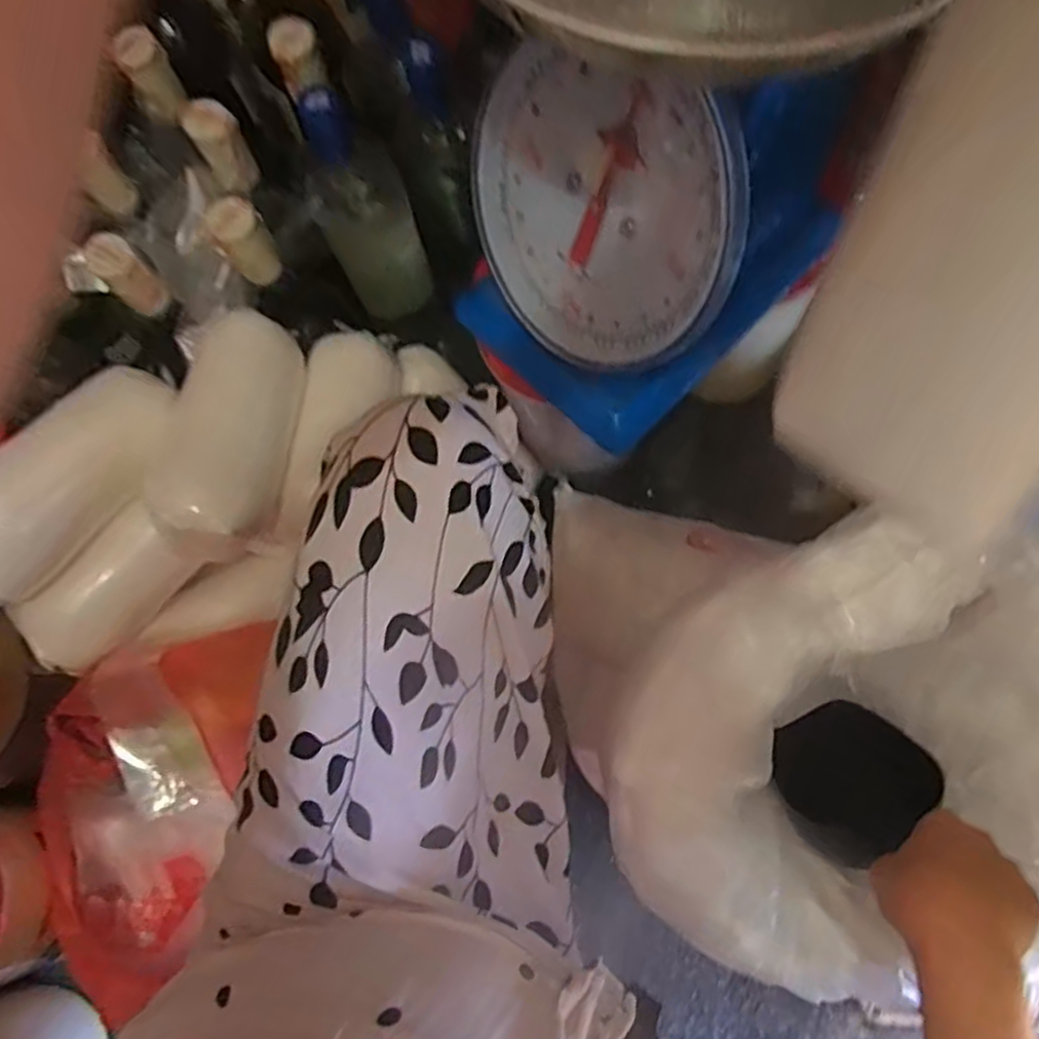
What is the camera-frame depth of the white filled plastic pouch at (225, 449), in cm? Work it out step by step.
Edge pixels: (287, 332), (207, 560)
Physical size across the view ≈ 18.8 cm
Size in the image = √((287 - 207)² + (560 - 332)²) = 242 px
Focal length ≈ 740 px
Distance = focal length × physical size / size in the image = 740 × 18.8 / 242 = 57.5 cm
